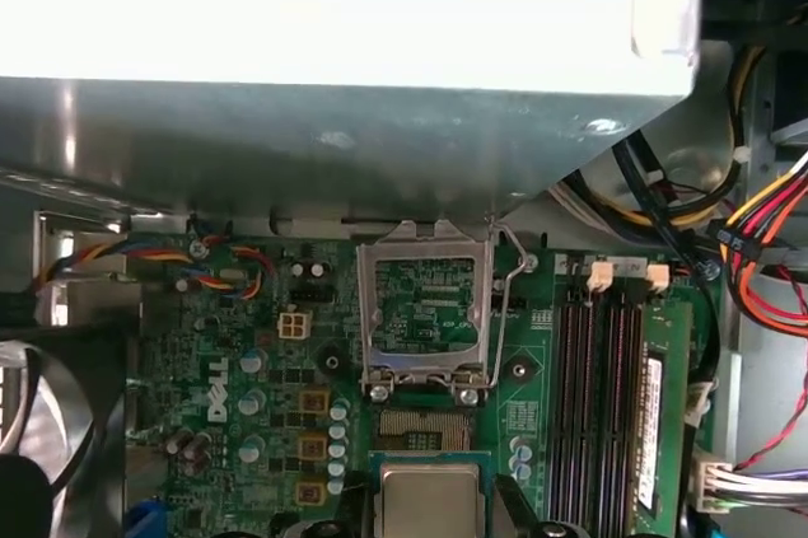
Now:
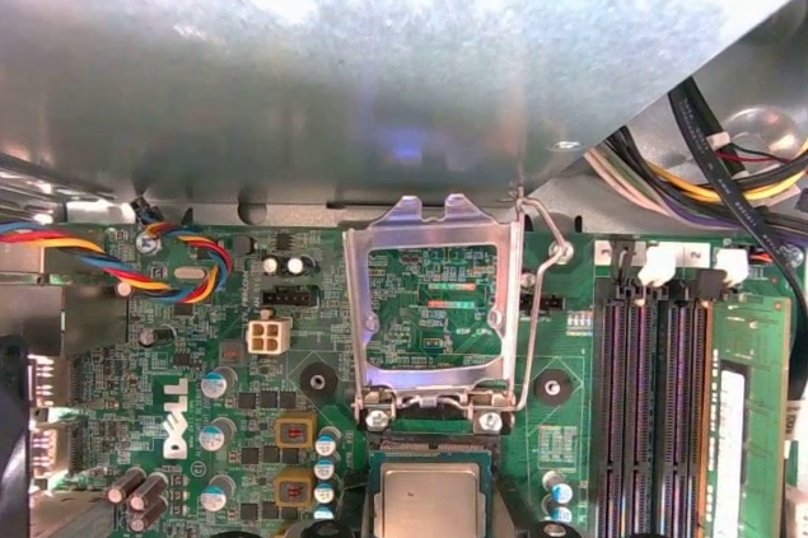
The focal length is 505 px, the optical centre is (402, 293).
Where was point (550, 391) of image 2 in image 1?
[517, 373]
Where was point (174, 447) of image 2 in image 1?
[216, 412]
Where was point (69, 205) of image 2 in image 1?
[133, 217]
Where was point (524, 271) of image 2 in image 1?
[496, 278]
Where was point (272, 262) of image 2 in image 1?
[299, 267]
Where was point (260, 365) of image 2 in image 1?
[286, 348]
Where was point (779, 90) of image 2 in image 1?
[707, 135]
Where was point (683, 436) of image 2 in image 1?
[620, 411]
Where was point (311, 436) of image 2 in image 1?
[326, 405]
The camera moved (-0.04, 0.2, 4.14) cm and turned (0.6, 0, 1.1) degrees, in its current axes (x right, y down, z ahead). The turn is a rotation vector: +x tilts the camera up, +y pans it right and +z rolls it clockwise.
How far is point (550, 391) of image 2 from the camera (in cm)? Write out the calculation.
In image 1: (517, 373)
Lens distortion: small
With the camera's turn undone = (517, 373) rotated by (-0.6, 0, -1.1) degrees = (519, 376)
Parallax in x = 519 − 550 = -31 px
Pixels from centre = 519 − 402 = 117 px
Depth = (focal length × move right − pixels from centre × move ahead) ÷ parallax = (505 × (-0.04) − 117 × 4.14) ÷ (-31) = (-20.2 − 484.38) ÷ (-31) = -504.58 ÷ (-31) = 16.3 cm
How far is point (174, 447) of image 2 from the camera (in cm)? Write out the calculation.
In image 1: (216, 412)
Lens distortion: small
With the camera's turn undone = (216, 412) rotated by (-0.6, 0, -1.1) degrees = (218, 421)
Parallax in x = 218 − 174 = 44 px
Pixels from centre = 218 − 402 = -184 px
Depth = (focal length × move right − pixels from centre × move ahead) ÷ parallax = (505 × (-0.04) − (-184) × 4.14) ÷ 44 = (-20.2 − (-761.76)) ÷ 44 = 741.56 ÷ 44 = 16.9 cm
